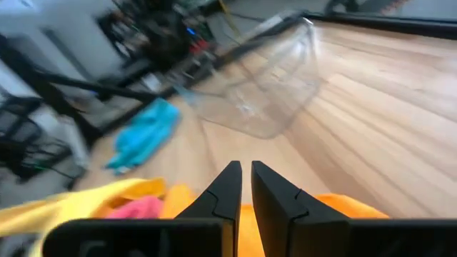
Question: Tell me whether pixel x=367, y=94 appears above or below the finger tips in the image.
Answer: Above.

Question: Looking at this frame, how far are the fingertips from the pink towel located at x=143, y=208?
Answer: 205mm.

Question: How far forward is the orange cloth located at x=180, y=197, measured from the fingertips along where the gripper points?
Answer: 135mm.

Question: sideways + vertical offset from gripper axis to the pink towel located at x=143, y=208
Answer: Left: 107mm / down: 123mm.

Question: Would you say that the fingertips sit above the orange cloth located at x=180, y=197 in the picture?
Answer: Yes.

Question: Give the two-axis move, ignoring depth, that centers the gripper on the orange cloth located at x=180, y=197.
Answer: Left: 67mm / down: 117mm.

